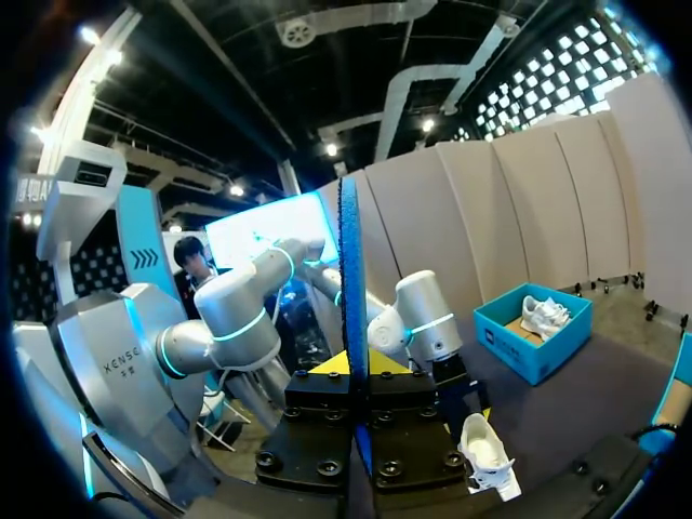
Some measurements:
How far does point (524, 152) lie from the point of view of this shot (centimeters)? Around 166 cm
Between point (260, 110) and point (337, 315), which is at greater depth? Point (260, 110)
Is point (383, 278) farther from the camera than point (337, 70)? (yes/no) No
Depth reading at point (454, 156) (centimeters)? Around 174 cm
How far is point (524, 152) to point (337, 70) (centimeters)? Around 341 cm
